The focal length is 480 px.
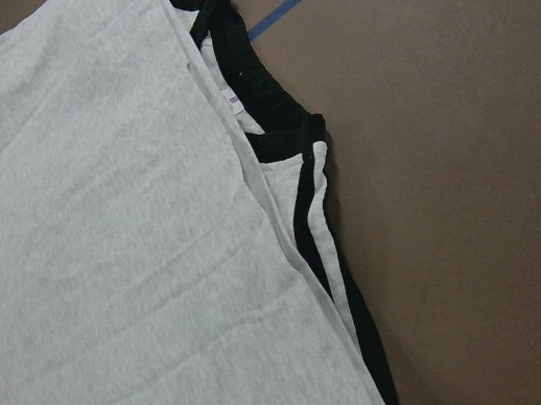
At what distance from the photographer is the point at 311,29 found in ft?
1.085

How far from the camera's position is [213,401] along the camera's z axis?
0.940 feet

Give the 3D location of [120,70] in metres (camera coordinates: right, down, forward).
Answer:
(-0.129, -0.114, 0.412)

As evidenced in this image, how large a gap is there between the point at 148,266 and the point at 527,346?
9.25 inches

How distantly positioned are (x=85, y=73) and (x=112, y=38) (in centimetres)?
4.0

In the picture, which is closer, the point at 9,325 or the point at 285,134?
the point at 285,134

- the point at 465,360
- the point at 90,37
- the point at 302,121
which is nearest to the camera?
the point at 465,360

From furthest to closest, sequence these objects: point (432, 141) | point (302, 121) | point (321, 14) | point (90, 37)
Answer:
point (90, 37) → point (321, 14) → point (302, 121) → point (432, 141)

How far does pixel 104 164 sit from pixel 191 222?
10.8cm

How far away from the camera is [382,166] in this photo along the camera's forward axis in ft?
0.912

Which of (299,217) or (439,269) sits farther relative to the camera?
(299,217)

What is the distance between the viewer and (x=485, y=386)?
0.224m

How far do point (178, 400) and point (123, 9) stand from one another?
1.087 feet

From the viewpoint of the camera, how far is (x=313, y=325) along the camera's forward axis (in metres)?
0.270

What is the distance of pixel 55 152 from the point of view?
426 millimetres

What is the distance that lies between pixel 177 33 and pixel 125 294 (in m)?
0.212

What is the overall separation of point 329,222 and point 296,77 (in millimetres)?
107

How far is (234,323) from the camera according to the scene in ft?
0.966

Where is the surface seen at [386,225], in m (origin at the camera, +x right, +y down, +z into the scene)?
(0.064, 0.013, 0.267)

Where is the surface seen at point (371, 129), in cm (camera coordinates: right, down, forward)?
(6.0, -4.3, 28.8)

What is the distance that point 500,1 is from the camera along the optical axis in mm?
272

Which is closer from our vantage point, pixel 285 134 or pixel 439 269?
pixel 439 269

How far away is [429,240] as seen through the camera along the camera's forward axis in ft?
0.833
